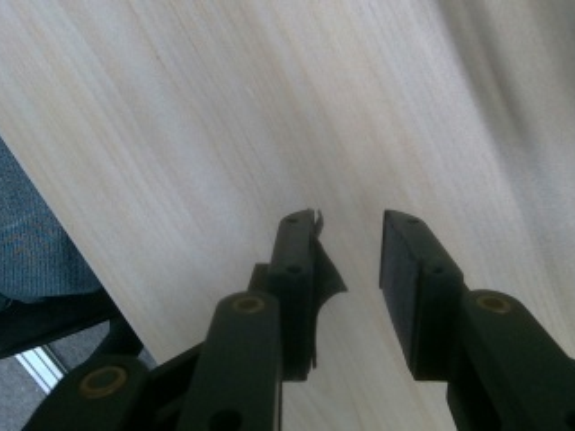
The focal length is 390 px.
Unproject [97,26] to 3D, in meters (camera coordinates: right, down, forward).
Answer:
(-0.065, -0.066, 0.139)

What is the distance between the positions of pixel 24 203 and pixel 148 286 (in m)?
0.082

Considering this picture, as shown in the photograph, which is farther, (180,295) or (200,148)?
(180,295)

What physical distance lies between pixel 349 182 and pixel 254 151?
36mm

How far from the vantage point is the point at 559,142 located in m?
0.125

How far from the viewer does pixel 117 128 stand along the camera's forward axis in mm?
149

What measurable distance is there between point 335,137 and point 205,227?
0.201 ft

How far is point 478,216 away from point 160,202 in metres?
0.120

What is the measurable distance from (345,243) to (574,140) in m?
0.086

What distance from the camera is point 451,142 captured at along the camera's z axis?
131mm

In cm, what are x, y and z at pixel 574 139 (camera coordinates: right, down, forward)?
(9.7, -2.6, 12.4)

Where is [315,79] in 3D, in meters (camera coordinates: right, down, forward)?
(0.010, -0.046, 0.133)

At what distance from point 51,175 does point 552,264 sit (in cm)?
19.5

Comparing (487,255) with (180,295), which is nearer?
(487,255)

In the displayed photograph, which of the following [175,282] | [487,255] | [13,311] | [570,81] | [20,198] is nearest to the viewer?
[570,81]

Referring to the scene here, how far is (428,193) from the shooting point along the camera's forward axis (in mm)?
138

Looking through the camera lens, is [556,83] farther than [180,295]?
No

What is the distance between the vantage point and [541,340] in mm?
58

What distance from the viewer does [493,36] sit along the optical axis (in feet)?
0.393

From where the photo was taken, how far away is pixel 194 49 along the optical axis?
0.136 metres

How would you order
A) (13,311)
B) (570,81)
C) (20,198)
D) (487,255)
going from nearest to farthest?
(570,81)
(487,255)
(20,198)
(13,311)

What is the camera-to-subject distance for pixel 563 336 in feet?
0.478

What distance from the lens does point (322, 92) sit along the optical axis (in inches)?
5.26
